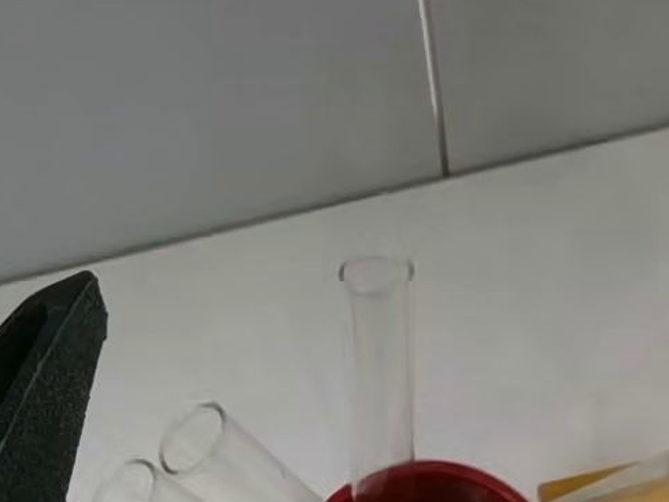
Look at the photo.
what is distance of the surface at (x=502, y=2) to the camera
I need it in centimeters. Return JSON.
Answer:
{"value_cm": 34.0}
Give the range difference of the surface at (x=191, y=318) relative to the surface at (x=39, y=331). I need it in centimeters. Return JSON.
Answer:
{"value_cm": 30.2}
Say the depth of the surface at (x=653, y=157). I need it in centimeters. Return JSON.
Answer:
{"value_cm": 40.3}
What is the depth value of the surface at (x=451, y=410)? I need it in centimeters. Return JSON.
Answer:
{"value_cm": 35.8}
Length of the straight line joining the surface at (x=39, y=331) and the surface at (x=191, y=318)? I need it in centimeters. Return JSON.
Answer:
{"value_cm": 30.5}
